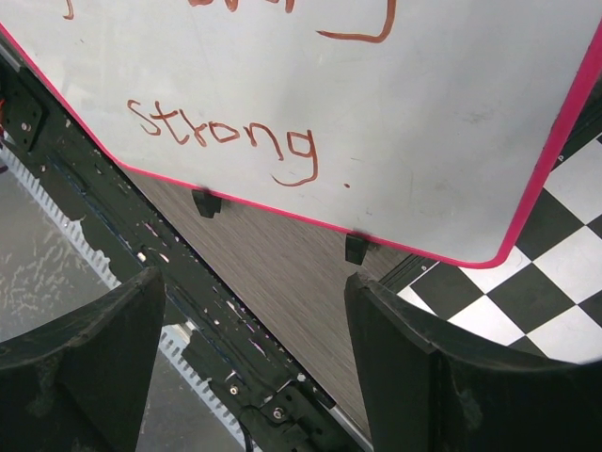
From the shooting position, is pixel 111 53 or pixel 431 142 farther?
pixel 111 53

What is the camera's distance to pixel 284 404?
0.389 metres

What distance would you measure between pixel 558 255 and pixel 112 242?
418mm

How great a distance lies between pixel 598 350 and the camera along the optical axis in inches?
10.45

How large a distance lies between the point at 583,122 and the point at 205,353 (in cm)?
37.3

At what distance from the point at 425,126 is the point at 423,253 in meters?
0.115

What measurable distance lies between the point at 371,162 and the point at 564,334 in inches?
6.70

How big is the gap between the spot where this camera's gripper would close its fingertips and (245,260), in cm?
24.0

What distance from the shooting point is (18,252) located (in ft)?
1.756

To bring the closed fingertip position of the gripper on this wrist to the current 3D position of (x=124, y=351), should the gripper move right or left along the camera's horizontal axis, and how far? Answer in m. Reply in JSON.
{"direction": "left", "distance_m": 0.029}

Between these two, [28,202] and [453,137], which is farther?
[28,202]

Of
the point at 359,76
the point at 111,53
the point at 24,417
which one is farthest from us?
the point at 111,53

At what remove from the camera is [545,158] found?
0.177 meters

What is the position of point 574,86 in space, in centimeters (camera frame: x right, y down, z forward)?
(9.3, -4.8, 14.7)

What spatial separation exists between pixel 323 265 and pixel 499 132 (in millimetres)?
202

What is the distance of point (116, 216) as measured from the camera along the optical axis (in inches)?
17.51

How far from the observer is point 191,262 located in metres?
0.413

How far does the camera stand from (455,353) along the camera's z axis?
0.254 feet

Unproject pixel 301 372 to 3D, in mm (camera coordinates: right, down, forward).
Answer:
(0, 139, 385)

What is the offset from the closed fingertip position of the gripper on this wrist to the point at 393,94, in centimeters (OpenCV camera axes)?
(5.7, -7.7, 3.4)

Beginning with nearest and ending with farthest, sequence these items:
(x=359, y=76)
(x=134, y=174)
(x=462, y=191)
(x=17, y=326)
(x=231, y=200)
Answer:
(x=359, y=76) → (x=462, y=191) → (x=231, y=200) → (x=134, y=174) → (x=17, y=326)

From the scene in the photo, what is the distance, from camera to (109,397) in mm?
92

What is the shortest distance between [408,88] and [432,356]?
0.424ft

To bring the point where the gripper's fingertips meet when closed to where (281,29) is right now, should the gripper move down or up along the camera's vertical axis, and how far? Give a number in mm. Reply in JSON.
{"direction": "up", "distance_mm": 105}

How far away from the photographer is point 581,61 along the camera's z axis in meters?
0.140

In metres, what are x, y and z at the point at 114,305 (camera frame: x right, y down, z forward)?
(-0.049, 0.021, 0.102)

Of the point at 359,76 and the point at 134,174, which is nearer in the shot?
the point at 359,76
